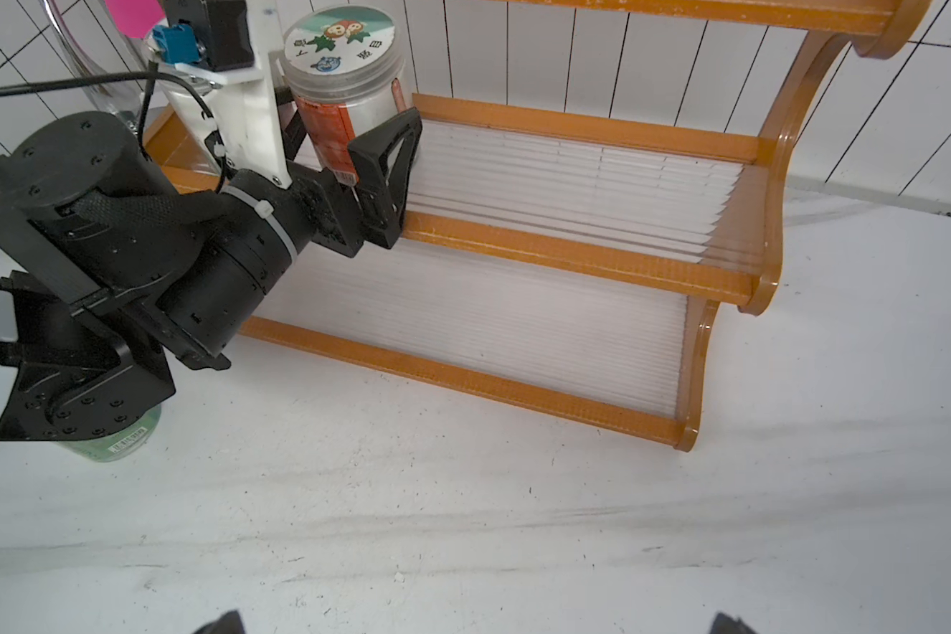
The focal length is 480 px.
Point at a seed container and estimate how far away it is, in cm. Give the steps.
Pixel: (340, 84)
Endpoints: (300, 111), (400, 71)
Apparent size = √((400 − 300)² + (111 − 71)²) = 108 px
True size ≈ 7.1 cm
Distance = focal length × true size ÷ apparent size = 480 × 7.1 ÷ 108 = 31.6 cm
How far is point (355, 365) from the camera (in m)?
0.49
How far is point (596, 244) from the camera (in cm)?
33.9
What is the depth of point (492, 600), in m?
0.38
